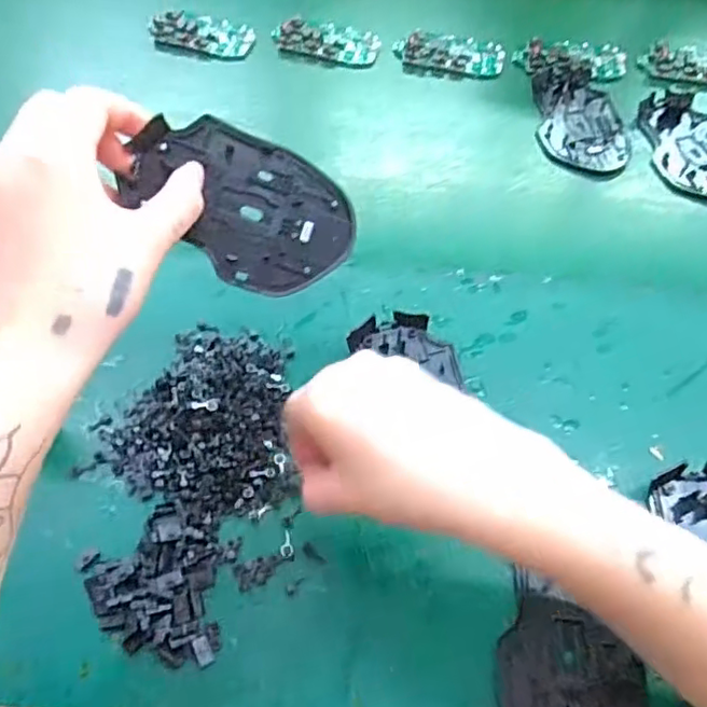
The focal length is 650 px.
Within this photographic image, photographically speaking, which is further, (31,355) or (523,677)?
(523,677)

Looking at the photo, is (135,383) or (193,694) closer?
(193,694)

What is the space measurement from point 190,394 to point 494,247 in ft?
0.798

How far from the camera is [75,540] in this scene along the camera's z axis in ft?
1.203

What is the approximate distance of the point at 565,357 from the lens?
432 mm

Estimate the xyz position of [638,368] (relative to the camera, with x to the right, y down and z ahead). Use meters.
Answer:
(0.188, 0.010, 0.427)

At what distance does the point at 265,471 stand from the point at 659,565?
21.4 cm

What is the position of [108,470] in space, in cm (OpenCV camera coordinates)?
(-14.6, 7.0, 38.6)

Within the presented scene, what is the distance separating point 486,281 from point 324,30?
1.010 ft

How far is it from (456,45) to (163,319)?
368 millimetres

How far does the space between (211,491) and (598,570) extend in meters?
0.215

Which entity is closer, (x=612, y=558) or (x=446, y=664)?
(x=612, y=558)

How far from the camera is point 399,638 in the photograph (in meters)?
0.348

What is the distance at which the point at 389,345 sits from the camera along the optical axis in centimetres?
42.3

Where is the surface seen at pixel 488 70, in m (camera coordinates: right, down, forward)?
(0.121, -0.254, 0.581)

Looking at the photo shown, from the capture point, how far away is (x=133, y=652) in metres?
0.341

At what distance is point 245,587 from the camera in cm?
35.7

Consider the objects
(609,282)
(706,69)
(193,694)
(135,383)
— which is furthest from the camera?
(706,69)

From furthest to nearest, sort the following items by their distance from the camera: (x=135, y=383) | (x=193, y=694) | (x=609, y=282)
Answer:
1. (x=609, y=282)
2. (x=135, y=383)
3. (x=193, y=694)

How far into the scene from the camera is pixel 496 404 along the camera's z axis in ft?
1.366

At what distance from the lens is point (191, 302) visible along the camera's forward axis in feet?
1.467

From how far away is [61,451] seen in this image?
396 millimetres

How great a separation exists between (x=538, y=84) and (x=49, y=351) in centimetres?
47.9
